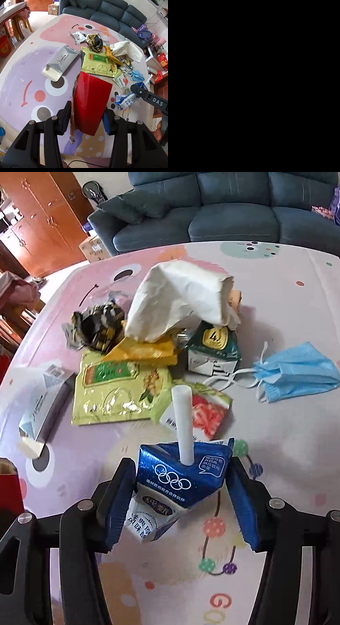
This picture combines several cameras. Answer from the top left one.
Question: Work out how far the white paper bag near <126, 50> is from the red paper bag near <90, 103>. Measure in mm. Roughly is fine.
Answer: 257 millimeters

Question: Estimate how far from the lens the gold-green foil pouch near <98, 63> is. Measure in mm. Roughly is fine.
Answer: 253 millimeters

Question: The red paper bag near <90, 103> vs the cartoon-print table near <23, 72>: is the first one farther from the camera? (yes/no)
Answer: No

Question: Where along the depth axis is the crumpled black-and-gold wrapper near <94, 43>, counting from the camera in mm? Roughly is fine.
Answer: 243 millimeters

